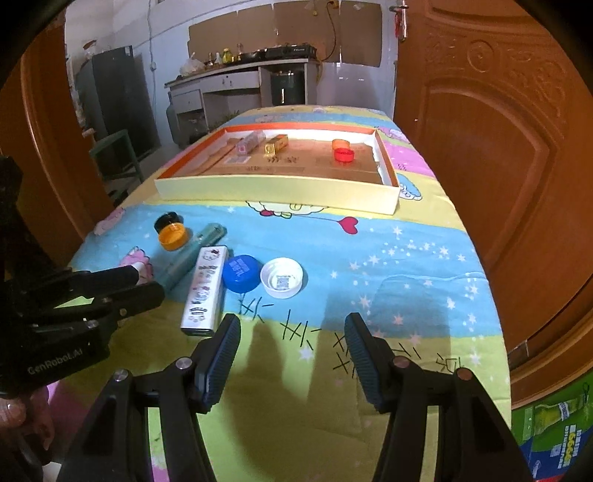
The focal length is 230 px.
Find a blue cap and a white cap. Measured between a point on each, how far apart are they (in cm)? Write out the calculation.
Blue cap: at (241, 270), depth ≈ 16.8 cm
White cap: at (281, 275), depth ≈ 16.9 cm
Gap across the image ≈ 3.0 cm
Depth gap = 16.9 − 16.8 = 0.1 cm
Distance = √(gap across the image² + depth gap²) = √(3.0² + 0.1²) = 3.0 cm
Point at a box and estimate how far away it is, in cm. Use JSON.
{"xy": [200, 318], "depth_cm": 14.4}
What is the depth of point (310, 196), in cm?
23.0
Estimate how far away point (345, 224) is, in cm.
21.6
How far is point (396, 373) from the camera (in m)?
0.070
